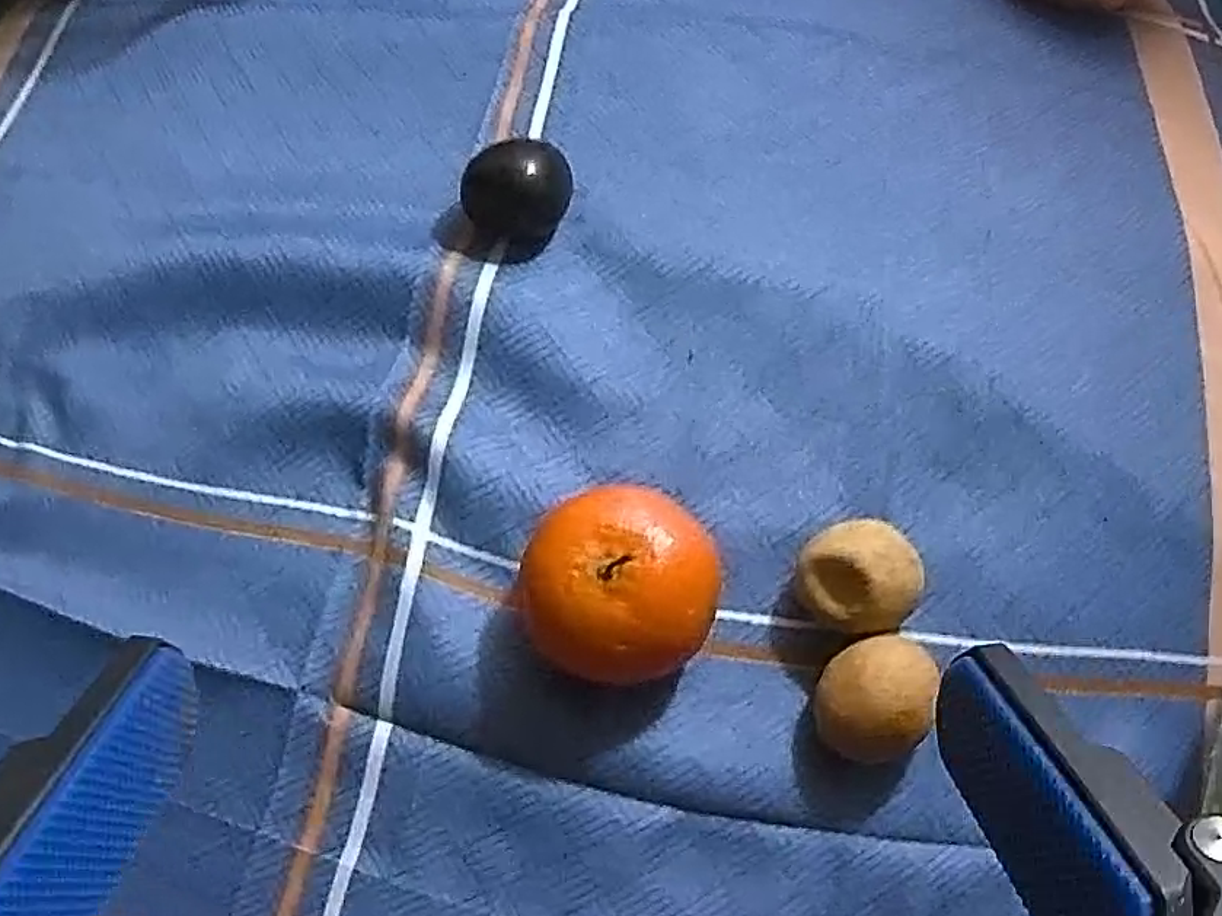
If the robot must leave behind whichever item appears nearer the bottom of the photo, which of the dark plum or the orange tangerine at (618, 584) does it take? the dark plum
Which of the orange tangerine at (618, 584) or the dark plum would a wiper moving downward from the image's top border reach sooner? the dark plum
